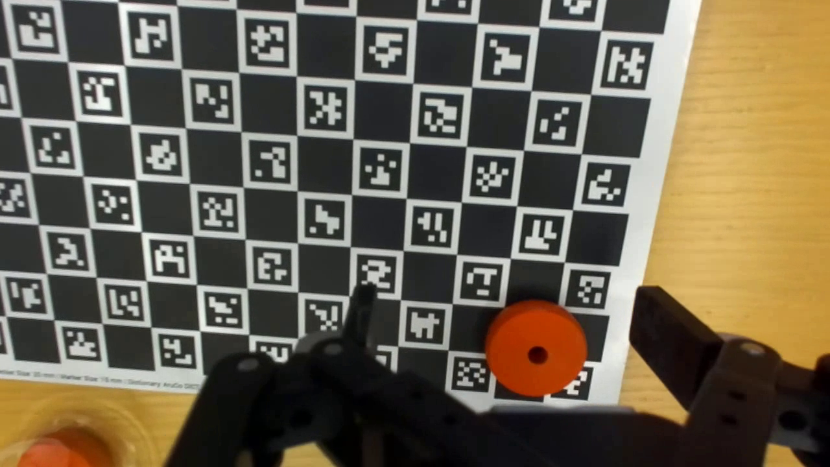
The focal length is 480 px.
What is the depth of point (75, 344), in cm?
19.6
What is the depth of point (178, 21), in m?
0.160
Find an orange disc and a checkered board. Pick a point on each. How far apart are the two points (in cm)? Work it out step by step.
Orange disc: at (535, 325), depth ≈ 17.4 cm
Checkered board: at (383, 111), depth ≈ 16.5 cm
Difference across the image ≈ 9.4 cm
Depth difference = 17.4 - 16.5 = 0.9 cm
Total distance = √(difference across the image² + depth difference²) = √(9.4² + 0.9²) = 9.4 cm
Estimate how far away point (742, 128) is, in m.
0.176
